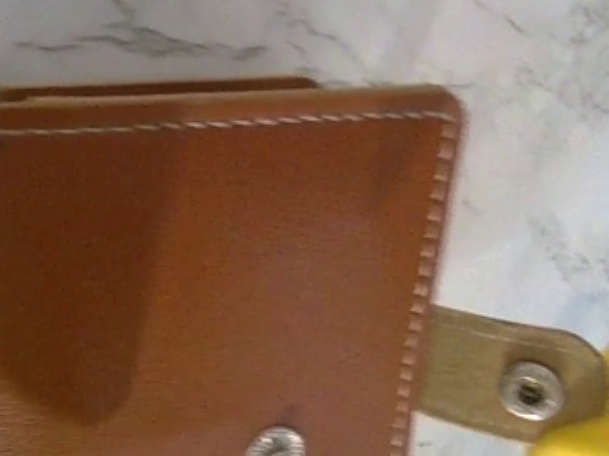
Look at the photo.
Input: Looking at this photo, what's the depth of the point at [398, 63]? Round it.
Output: 16cm.
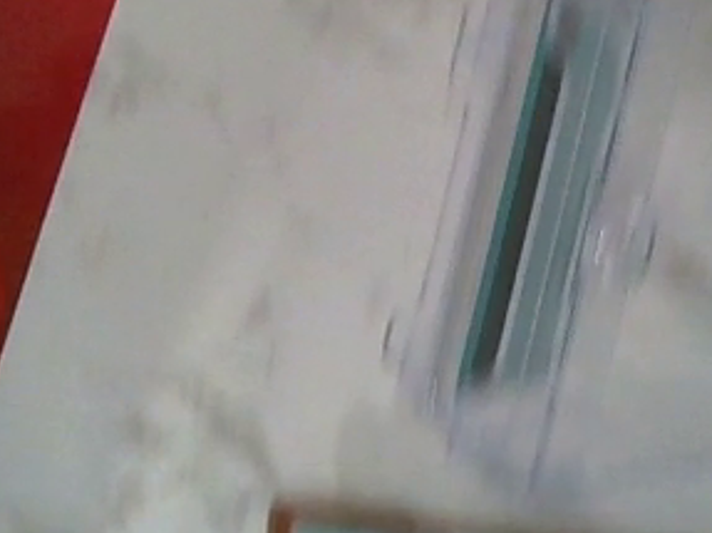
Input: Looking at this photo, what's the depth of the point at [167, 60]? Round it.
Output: 43cm.
